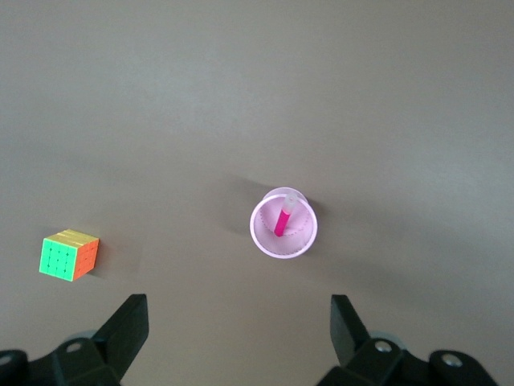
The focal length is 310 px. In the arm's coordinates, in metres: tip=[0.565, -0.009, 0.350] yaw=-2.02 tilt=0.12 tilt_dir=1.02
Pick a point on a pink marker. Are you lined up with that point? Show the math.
Pink marker: at (282, 220)
Going straight down, the gripper lands at: (277, 217)
Offset right in the picture ~ 0.010 m
Offset up in the picture ~ 0.005 m
Picture right, in the arm's axes = (cos(yaw), sin(yaw)) = (cos(-2.02), sin(-2.02)) = (-0.434, -0.901)
Picture up, in the arm's axes = (-sin(yaw), cos(yaw)) = (0.901, -0.434)
Move = offset right * picture right + offset up * picture up = 0.010 * (-0.434, -0.901) + 0.005 * (0.901, -0.434) = (0.000, -0.011) m
Goal = tip + move = (0.565, -0.009) + (0.000, -0.011) = (0.565, -0.020) m
Length of the move = sqrt(0.000**2 + (-0.011)**2) = 0.011 m
Lined up (within 0.02 m)? 0.011 < 0.02, so yes
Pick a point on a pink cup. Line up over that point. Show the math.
Pink cup: at (259, 233)
Going straight down, the gripper lands at: (277, 217)
Offset right in the picture ~ -0.023 m
Offset up in the picture ~ -0.014 m
Picture right, in the arm's axes = (cos(yaw), sin(yaw)) = (cos(-2.02), sin(-2.02)) = (-0.434, -0.901)
Picture up, in the arm's axes = (-sin(yaw), cos(yaw)) = (0.901, -0.434)
Move = offset right * picture right + offset up * picture up = -0.023 * (-0.434, -0.901) + (-0.014) * (0.901, -0.434) = (-0.003, 0.027) m
Goal = tip + move = (0.565, -0.009) + (-0.003, 0.027) = (0.562, 0.018) m
Length of the move = sqrt((-0.003)**2 + 0.027**2) = 0.027 m
Lined up to begin with (within 0.02 m)? 0.027 >= 0.02, so no
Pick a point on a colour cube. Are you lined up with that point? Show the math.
Colour cube: at (71, 254)
Going straight down, the gripper lands at: (277, 217)
Offset right in the picture ~ -0.330 m
Offset up in the picture ~ -0.050 m
Picture right, in the arm's axes = (cos(yaw), sin(yaw)) = (cos(-2.02), sin(-2.02)) = (-0.434, -0.901)
Picture up, in the arm's axes = (-sin(yaw), cos(yaw)) = (0.901, -0.434)
Move = offset right * picture right + offset up * picture up = -0.330 * (-0.434, -0.901) + (-0.050) * (0.901, -0.434) = (0.098, 0.319) m
Goal = tip + move = (0.565, -0.009) + (0.098, 0.319) = (0.663, 0.310) m
Length of the move = sqrt(0.098**2 + 0.319**2) = 0.334 m
Lined up (within 0.02 m)? 0.334 >= 0.02, so no
